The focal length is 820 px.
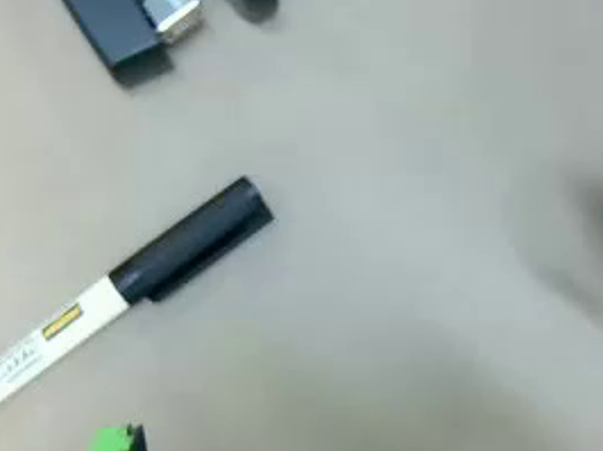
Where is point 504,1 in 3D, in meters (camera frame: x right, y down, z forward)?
(0.066, -0.074, 0.260)

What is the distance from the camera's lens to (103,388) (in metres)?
0.238

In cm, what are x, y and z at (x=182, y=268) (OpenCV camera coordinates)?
(-3.4, 1.2, 23.8)

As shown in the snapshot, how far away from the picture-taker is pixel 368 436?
24.3 centimetres

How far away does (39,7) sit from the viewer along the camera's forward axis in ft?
0.814

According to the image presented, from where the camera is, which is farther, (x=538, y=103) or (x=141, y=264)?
(x=538, y=103)

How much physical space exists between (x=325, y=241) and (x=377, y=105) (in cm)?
4.5

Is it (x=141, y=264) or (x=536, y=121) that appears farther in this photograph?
(x=536, y=121)

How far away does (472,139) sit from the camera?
0.254m

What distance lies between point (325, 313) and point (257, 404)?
1.33 inches

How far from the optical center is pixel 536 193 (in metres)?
0.254

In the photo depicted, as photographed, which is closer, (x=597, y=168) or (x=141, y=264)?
(x=141, y=264)

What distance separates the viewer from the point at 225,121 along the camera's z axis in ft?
0.817

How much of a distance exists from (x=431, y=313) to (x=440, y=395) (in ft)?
0.082

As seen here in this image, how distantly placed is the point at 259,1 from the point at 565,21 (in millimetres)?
102

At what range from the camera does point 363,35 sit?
255mm

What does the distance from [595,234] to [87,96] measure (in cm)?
16.5

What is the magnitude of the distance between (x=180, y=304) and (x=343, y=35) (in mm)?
97

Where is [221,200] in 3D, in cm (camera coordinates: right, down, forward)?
(-2.3, -0.7, 23.7)

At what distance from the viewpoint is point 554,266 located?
252 millimetres

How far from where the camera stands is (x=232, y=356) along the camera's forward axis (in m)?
0.242
